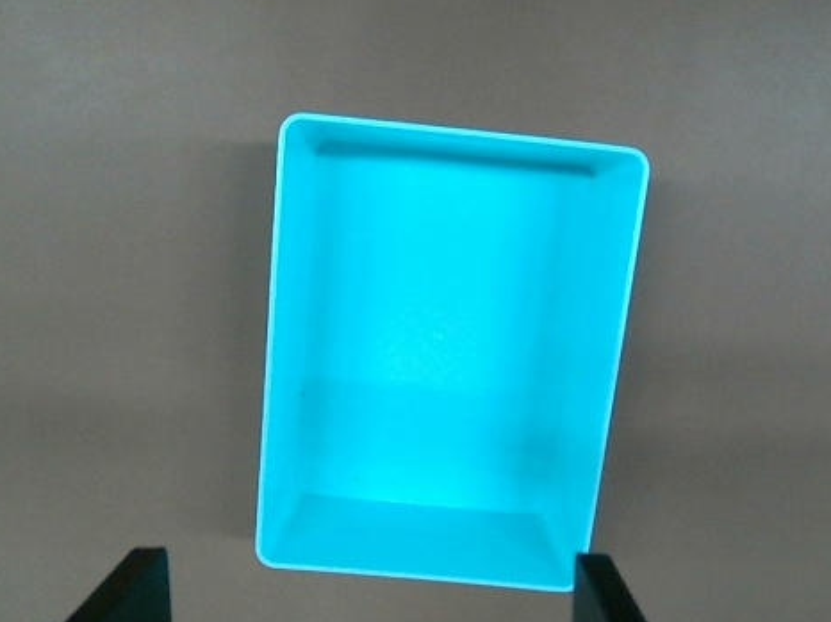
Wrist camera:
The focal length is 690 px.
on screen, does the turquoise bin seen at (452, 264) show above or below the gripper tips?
above
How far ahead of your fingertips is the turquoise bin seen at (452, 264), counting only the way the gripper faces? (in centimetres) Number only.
39.8
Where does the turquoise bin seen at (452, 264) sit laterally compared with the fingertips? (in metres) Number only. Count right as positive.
0.037
